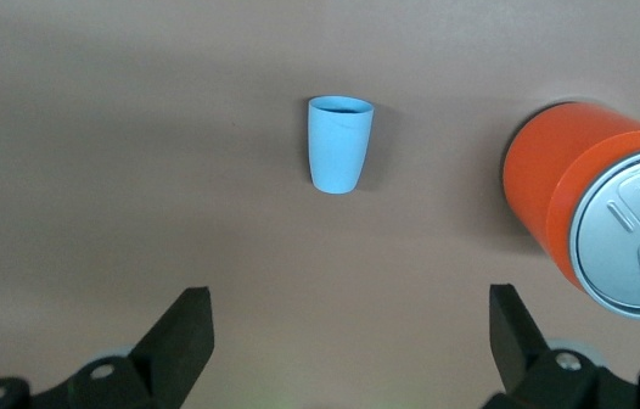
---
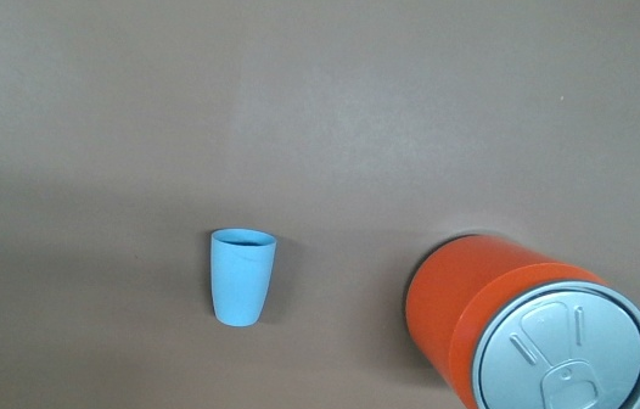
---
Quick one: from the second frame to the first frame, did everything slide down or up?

Up

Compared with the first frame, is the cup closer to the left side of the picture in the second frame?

Yes

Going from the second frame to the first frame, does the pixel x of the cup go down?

No

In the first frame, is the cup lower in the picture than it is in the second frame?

No

